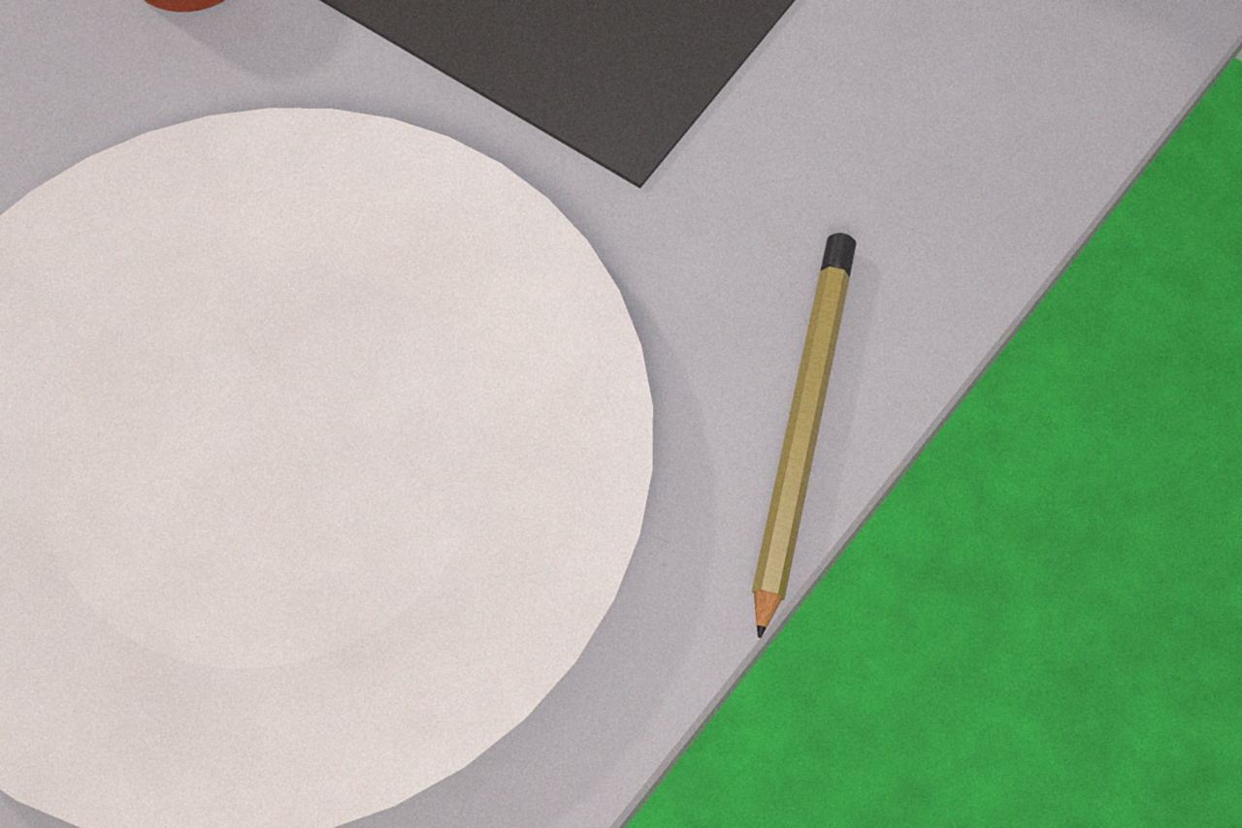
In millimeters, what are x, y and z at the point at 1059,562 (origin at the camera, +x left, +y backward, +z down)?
(-458, -1379, 156)

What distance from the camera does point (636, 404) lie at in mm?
429

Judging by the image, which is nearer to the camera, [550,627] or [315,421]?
[550,627]

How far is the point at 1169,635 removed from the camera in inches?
53.05

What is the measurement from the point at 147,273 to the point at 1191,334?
1310 millimetres

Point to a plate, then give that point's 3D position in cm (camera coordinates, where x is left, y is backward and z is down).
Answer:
(298, 469), at (10.6, -43.4, 1.8)

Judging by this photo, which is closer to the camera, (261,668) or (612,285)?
(261,668)

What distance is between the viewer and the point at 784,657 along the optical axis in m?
1.336

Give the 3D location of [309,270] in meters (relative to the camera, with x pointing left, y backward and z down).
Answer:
(0.110, -0.465, -0.051)

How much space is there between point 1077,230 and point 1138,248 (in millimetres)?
1152

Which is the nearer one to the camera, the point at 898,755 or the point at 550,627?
the point at 550,627

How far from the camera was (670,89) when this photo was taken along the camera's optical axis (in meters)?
0.500

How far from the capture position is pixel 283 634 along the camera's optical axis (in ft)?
1.350

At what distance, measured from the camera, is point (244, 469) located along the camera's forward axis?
43.4 centimetres

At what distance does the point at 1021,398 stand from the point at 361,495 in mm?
1154

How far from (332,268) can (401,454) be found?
77 millimetres

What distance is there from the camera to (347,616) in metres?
0.414

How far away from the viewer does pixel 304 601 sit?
0.416m
